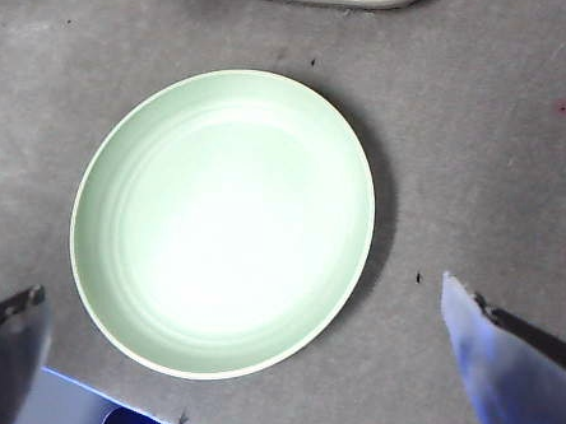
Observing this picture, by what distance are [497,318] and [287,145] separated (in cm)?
27.3

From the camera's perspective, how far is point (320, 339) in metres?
0.341

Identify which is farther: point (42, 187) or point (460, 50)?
point (42, 187)

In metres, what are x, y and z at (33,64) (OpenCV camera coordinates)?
(-0.203, -0.121, 0.457)

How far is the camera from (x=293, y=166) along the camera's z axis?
0.373 metres

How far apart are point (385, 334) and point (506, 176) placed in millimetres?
116

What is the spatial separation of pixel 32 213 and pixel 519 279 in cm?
32.7

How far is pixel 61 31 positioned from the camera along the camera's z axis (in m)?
0.460

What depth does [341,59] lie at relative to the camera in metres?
0.393

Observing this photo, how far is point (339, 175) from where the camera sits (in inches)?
14.12

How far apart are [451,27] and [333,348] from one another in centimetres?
22.0

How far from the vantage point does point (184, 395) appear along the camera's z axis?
13.80 inches

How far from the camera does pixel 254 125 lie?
0.387 m

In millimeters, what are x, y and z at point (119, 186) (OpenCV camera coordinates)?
(-111, -17, 384)

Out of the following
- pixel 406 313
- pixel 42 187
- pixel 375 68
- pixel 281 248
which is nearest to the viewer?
pixel 406 313

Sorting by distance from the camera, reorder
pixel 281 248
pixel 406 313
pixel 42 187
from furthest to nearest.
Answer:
pixel 42 187 > pixel 281 248 > pixel 406 313

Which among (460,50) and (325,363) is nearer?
(325,363)

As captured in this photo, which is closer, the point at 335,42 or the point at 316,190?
the point at 316,190

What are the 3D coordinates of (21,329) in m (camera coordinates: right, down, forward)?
(-0.051, 0.023, 0.110)

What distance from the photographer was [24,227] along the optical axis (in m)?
0.412

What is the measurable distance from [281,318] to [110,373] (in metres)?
0.117

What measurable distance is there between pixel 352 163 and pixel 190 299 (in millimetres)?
133

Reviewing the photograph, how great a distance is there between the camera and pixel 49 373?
0.376 m
